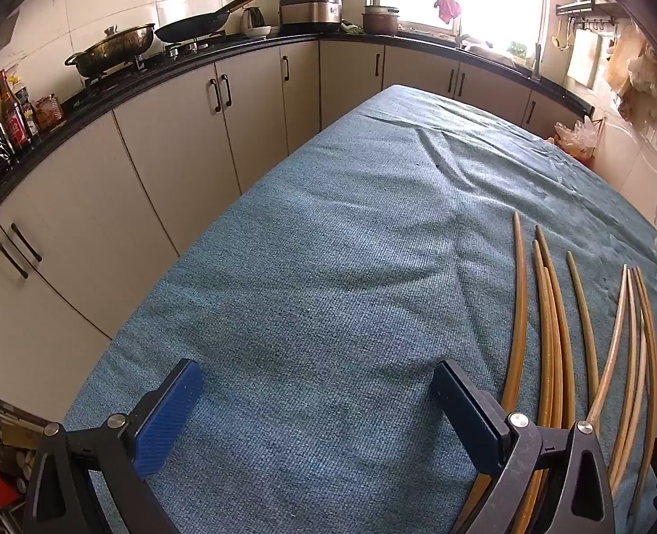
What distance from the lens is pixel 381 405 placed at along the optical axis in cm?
10.0

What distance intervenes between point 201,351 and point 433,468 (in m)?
0.113

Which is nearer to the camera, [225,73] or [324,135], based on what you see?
[324,135]

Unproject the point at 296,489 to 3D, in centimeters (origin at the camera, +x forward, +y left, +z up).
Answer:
(7.6, 1.1, -8.3)

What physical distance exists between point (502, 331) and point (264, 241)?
0.464 feet

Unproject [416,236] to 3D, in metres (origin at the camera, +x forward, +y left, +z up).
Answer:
(0.161, -0.054, 0.019)

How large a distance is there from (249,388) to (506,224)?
0.203m

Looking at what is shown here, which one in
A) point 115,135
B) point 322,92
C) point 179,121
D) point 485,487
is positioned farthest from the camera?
point 322,92

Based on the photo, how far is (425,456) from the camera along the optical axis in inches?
3.37

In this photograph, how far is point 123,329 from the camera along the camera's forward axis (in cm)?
11.2

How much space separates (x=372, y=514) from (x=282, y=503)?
35 millimetres

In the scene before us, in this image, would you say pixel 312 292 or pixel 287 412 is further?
pixel 312 292

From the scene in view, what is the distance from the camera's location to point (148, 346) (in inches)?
4.26

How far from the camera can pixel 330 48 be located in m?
1.102

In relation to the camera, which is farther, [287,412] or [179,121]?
[179,121]

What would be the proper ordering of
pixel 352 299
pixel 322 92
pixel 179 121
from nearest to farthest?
pixel 352 299, pixel 179 121, pixel 322 92

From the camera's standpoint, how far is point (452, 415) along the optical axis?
0.085 meters

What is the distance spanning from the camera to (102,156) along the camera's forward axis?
46.5cm

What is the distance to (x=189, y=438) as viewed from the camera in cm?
8.5

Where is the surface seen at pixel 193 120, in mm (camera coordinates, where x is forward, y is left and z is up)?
(706, 423, 478)

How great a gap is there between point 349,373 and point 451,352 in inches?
1.99

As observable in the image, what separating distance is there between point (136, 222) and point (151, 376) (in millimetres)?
765

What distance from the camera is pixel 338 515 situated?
0.070 m
